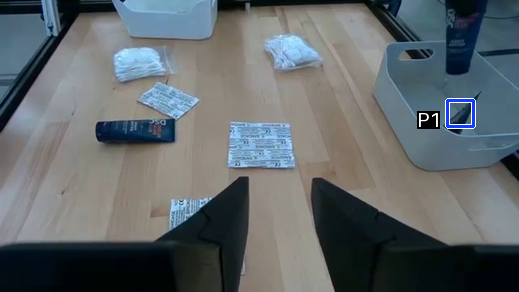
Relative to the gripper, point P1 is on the right.
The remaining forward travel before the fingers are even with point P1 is 19.7 cm.
